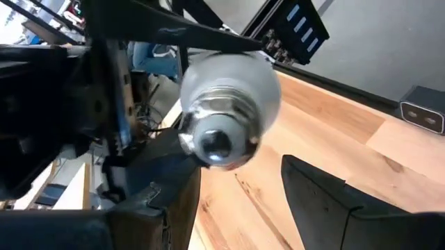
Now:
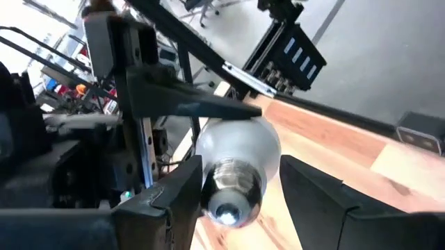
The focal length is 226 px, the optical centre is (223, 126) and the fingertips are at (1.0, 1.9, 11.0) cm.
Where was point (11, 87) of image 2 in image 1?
out of view
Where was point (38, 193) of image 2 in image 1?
out of view
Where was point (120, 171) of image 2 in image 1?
[86, 109]
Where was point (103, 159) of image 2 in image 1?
[64, 92]
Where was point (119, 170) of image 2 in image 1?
[84, 107]
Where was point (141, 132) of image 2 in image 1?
[114, 64]
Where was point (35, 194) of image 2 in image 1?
out of view
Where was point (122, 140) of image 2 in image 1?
[89, 73]
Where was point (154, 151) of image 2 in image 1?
[131, 95]
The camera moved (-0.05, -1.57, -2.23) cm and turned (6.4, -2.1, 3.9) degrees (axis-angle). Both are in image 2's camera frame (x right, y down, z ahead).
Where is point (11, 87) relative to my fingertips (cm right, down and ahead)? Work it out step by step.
In image 1: out of view, so can't triangulate
Depth: about 10.1 cm
Right of the camera = (x - centre x) * depth / focal length = (11 - 223) * 10.1 / 226 = -9.5 cm
Down from the camera = (y - centre y) * depth / focal length = (87 - 126) * 10.1 / 226 = -1.7 cm
Offset = (right, down, depth) - fingertips = (-9.5, -1.7, 10.1) - (1.0, 1.9, 11.0) = (-10.5, -3.6, -0.9) cm
If I closed now, would that point be between the fingertips? no
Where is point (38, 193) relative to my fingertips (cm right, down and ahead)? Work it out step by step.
In image 1: out of view, so can't triangulate
Depth: about 9.8 cm
Right of the camera = (x - centre x) * depth / focal length = (38 - 223) * 9.8 / 226 = -8.0 cm
Down from the camera = (y - centre y) * depth / focal length = (193 - 126) * 9.8 / 226 = 2.9 cm
Offset = (right, down, depth) - fingertips = (-8.0, 2.9, 9.8) - (1.0, 1.9, 11.0) = (-9.0, 1.0, -1.2) cm
If I closed now, would that point be between the fingertips? no
